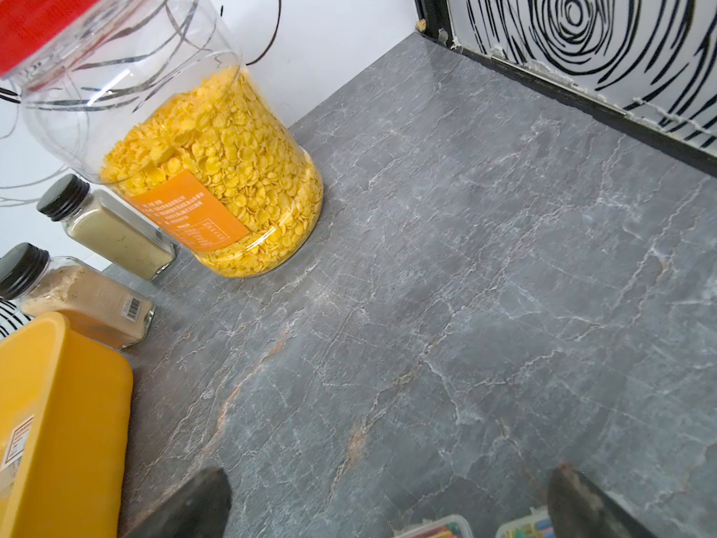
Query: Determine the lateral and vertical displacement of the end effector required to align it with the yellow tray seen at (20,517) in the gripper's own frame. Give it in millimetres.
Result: left 191 / down 85
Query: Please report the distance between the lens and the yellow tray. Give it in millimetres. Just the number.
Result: 170
